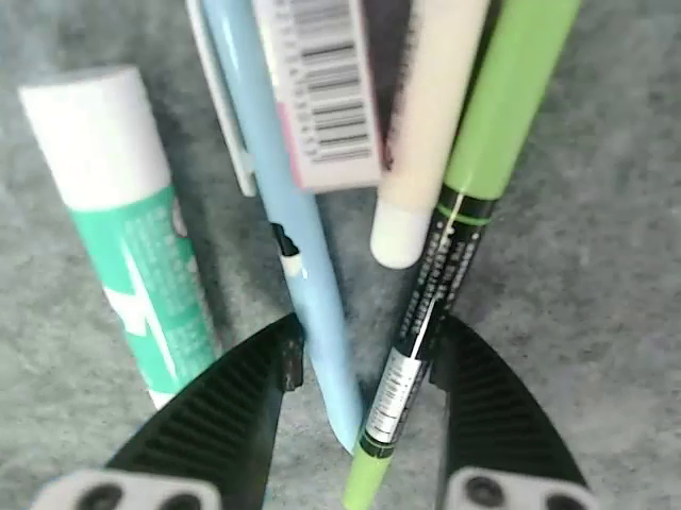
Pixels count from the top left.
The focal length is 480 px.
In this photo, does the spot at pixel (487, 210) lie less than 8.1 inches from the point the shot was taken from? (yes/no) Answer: yes
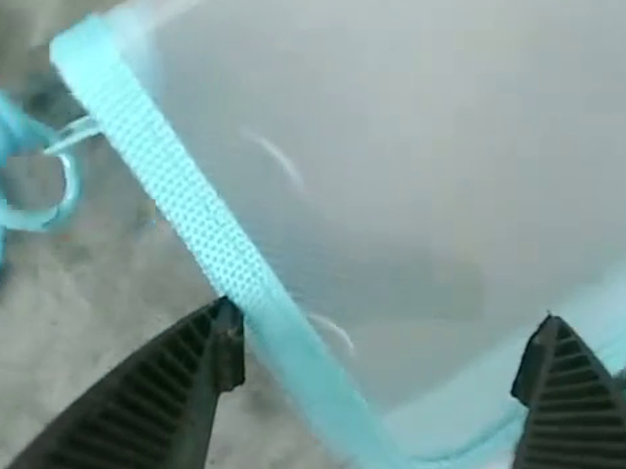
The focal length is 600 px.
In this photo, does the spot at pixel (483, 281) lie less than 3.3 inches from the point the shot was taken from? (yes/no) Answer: no
